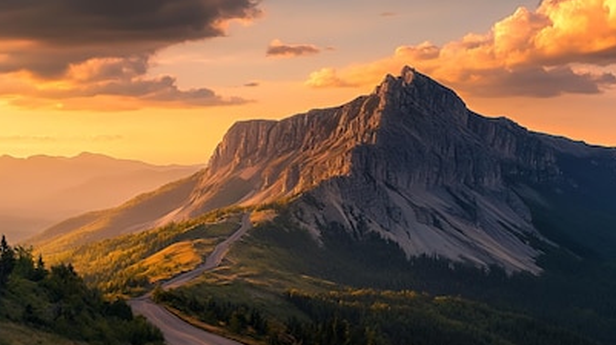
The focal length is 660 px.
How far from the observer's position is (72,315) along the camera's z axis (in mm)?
60755

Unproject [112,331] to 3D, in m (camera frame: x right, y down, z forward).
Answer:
(-19.26, 15.80, 65.12)

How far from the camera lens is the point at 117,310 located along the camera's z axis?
7672cm

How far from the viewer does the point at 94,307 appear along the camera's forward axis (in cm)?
7273

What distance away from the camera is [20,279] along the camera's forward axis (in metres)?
65.9

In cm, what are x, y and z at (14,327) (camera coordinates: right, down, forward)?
(-2202, 1167, 4960)

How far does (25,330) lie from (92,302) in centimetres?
2418

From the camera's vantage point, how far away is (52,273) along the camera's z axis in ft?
243

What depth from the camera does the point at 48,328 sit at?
55902 millimetres

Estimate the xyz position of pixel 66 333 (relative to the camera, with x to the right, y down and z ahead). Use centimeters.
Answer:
(-2060, 1380, 5639)

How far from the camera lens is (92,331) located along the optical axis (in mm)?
59934

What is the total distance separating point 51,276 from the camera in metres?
72.1

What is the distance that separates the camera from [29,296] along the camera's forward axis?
62.3m

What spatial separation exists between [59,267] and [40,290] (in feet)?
28.9
